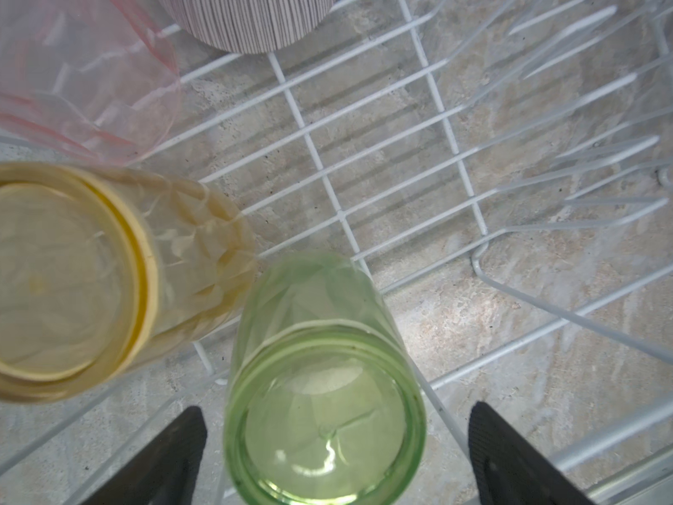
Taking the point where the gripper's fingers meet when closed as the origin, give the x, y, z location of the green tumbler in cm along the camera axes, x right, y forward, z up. (-0.1, -0.8, 0.3)
